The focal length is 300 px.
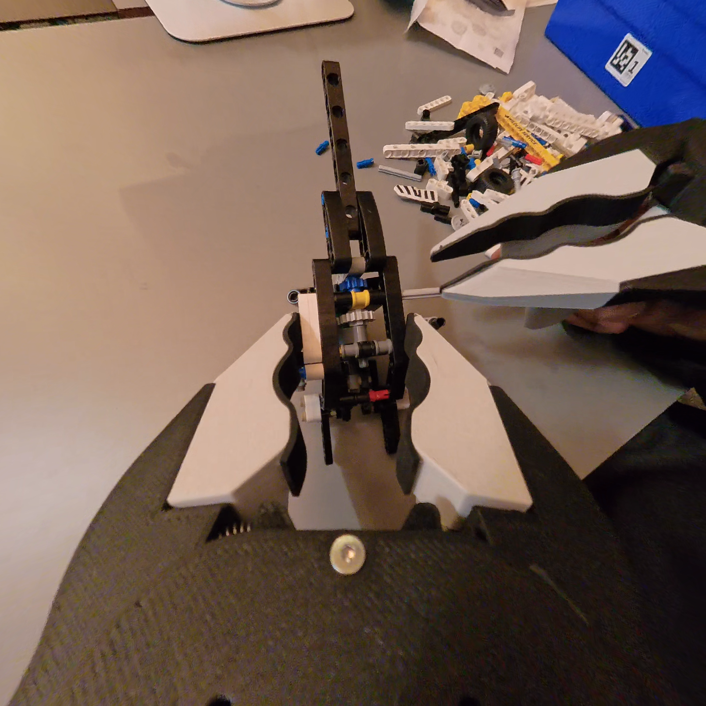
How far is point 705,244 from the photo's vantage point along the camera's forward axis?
0.366ft

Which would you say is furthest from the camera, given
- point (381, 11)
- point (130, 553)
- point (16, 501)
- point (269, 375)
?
point (381, 11)

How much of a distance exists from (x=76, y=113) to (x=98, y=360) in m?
0.237

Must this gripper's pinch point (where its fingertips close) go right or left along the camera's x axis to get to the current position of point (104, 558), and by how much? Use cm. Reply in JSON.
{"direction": "left", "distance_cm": 4.5}

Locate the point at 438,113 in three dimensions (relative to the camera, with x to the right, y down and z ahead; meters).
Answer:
(0.090, -0.252, 0.312)

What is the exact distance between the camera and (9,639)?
13.0 centimetres

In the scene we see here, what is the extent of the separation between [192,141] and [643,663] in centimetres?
36.2

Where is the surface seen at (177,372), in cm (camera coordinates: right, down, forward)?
(-10.8, 1.2, 18.2)

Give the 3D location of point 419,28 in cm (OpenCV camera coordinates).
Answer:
(8.4, -41.0, 37.4)

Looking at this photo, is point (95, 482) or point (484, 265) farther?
point (95, 482)

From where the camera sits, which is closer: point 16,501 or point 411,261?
point 16,501

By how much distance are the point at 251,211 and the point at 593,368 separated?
28.5 centimetres

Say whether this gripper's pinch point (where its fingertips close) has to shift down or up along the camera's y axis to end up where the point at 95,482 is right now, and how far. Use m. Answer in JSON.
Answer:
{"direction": "down", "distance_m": 0.082}

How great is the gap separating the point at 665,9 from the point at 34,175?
59.4 centimetres

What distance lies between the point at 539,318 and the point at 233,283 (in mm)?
194

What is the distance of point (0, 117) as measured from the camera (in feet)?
0.792

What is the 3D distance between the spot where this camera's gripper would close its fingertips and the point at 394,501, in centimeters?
10.3

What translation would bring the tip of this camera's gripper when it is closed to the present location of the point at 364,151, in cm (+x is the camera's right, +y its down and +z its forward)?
(1.1, -17.4, 12.4)

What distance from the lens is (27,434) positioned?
160 mm

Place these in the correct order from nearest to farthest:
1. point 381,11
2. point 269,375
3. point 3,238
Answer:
1. point 269,375
2. point 3,238
3. point 381,11

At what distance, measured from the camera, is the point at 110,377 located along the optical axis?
176mm

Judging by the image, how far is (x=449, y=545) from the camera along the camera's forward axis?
0.169 feet

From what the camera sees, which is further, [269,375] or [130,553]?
[269,375]

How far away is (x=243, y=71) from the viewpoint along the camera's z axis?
0.989ft

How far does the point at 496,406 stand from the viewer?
0.086 meters

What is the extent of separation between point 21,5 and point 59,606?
548 mm

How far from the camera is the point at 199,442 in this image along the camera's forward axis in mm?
74
